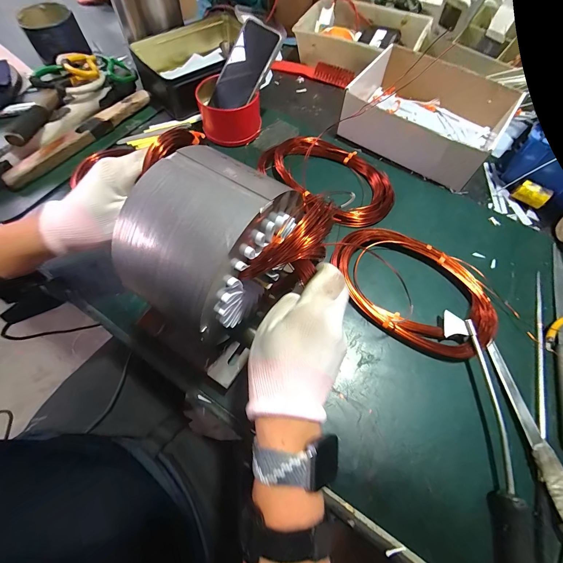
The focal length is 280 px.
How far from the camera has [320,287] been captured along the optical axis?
22.7 centimetres

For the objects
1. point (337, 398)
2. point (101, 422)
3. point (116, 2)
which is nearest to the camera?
point (337, 398)

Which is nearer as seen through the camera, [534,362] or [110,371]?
[534,362]

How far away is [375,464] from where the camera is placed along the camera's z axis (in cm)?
30.0

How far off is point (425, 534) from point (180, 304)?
32.7 centimetres

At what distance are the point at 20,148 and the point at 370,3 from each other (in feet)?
2.491

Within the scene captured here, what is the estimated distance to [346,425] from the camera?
316 millimetres

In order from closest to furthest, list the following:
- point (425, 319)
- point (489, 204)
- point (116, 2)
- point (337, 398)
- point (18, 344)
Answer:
1. point (337, 398)
2. point (425, 319)
3. point (489, 204)
4. point (116, 2)
5. point (18, 344)

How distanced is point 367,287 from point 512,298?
0.196 metres

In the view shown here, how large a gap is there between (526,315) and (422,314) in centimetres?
13.5

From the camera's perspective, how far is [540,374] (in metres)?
0.342

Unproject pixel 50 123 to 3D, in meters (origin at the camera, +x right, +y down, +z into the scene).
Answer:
(-0.384, -0.262, 0.470)

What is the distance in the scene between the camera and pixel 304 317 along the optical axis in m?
0.217

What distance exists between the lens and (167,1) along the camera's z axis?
1.725 ft

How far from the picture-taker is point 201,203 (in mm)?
193

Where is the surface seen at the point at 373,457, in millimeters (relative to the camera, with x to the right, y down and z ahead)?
(99, 189, 303)

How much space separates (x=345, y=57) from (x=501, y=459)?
73.7 cm

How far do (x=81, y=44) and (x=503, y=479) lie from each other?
0.985 metres

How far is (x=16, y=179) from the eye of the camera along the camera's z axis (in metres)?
0.437

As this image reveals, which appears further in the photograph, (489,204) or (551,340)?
(489,204)

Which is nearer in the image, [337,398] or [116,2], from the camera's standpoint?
[337,398]

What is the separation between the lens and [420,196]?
461mm

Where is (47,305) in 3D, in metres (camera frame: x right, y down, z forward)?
(-0.270, 0.028, 0.325)
